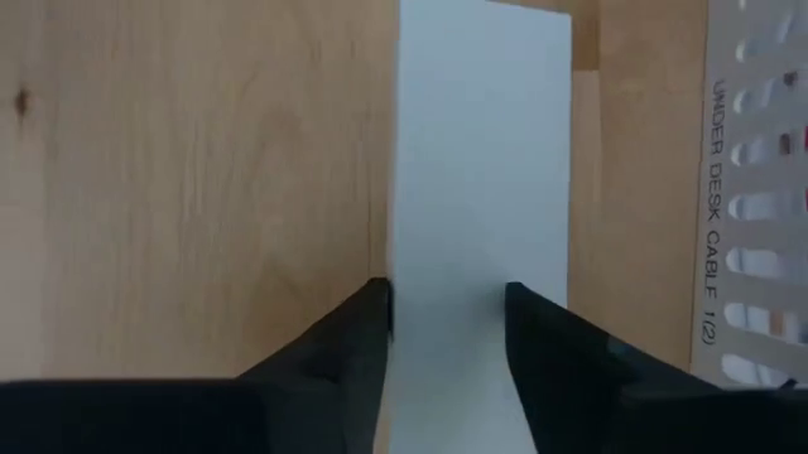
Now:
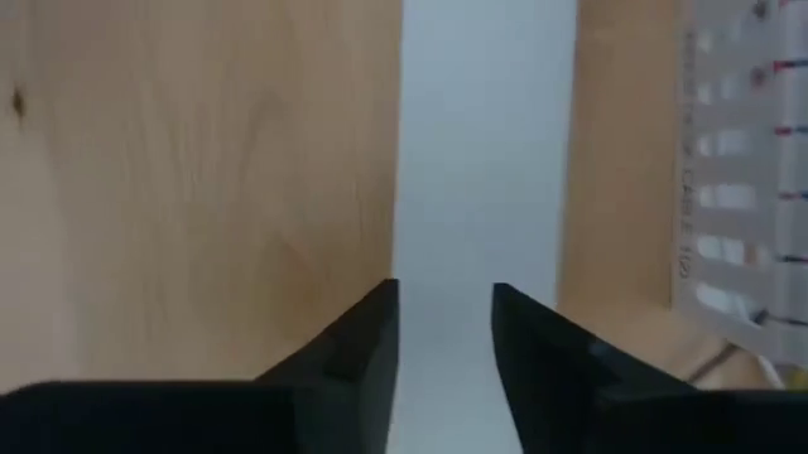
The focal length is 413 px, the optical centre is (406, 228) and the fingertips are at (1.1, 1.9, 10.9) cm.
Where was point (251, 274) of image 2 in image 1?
[240, 295]
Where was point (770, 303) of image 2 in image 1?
[798, 375]
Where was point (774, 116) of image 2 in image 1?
out of view
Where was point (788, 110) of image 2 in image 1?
out of view
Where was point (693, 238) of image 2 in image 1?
[719, 305]
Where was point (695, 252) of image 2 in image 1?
[720, 319]
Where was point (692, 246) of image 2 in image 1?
[717, 312]
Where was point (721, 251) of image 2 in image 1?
[746, 318]
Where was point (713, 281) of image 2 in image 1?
[739, 351]
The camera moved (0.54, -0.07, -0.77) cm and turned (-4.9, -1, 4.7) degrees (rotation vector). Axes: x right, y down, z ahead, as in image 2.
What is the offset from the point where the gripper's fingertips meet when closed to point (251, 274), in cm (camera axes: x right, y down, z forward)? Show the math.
Match in image 1: (240, 295)
Lens distortion: small
Without the rotation = (240, 295) rotated by (4.9, 1, -4.7) degrees = (255, 272)
Shift in x = 255 - 251 = 4 px, too small to triangulate
Depth ≈ 13.7 cm
Right of the camera = (x - centre x) * depth / focal length = (251 - 406) * 13.7 / 413 = -5.1 cm
Down from the camera = (y - centre y) * depth / focal length = (274 - 228) * 13.7 / 413 = 1.5 cm
From the fingertips = (right, down, depth) - fingertips = (-5.1, 1.5, 13.7) - (1.1, 1.9, 10.9) = (-6.2, -0.4, 2.8) cm
Between the fingers? no
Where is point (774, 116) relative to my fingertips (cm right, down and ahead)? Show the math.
Match in image 1: out of view, so can't triangulate
Depth ≈ 9.7 cm
Right of the camera ≈ 8.8 cm
Down from the camera ≈ -2.7 cm
From the fingertips = (right, down, depth) - fingertips = (8.8, -2.7, 9.7) - (1.1, 1.9, 10.9) = (7.7, -4.6, -1.2) cm
Between the fingers? no
